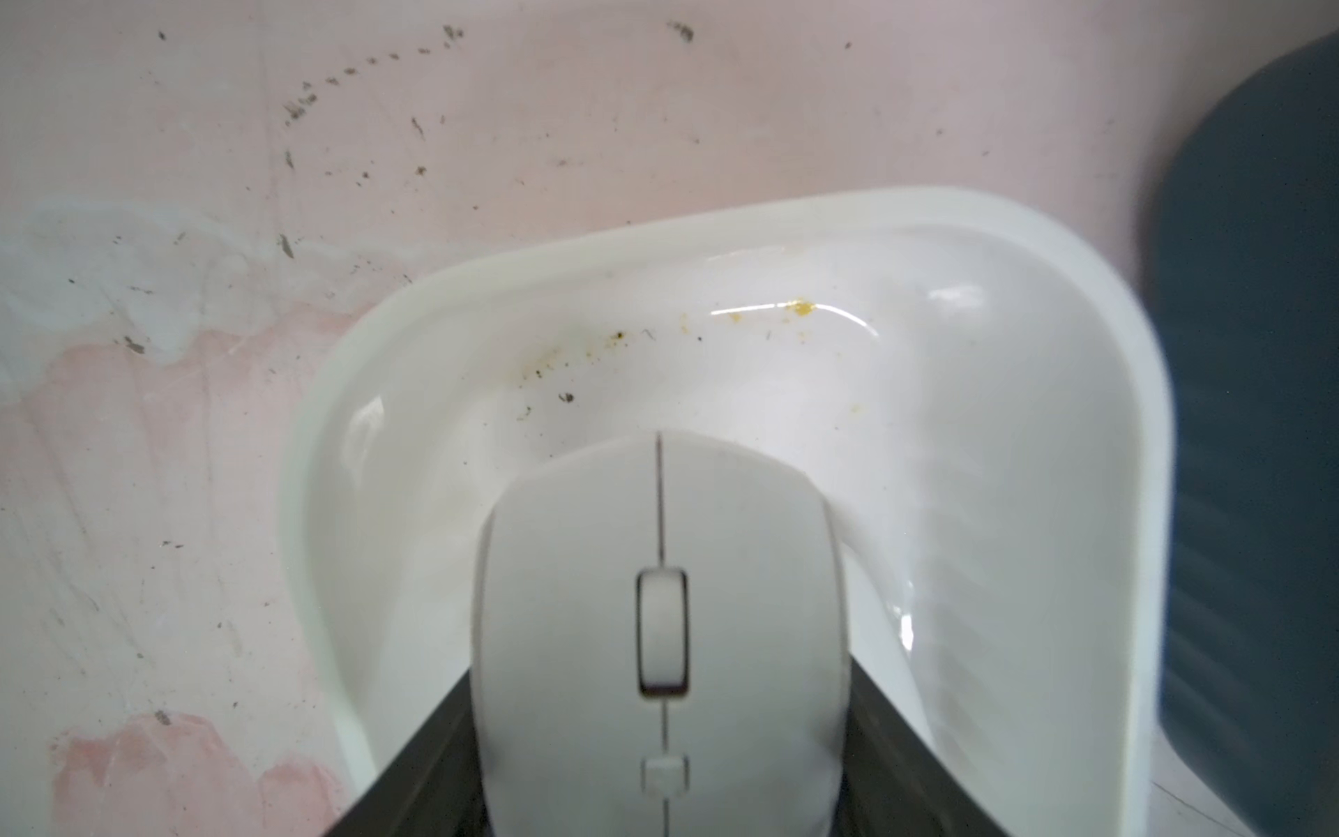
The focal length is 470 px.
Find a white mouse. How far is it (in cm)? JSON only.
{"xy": [662, 667], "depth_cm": 6.5}
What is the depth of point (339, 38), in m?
0.13
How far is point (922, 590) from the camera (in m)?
0.16
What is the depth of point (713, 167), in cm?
13.5
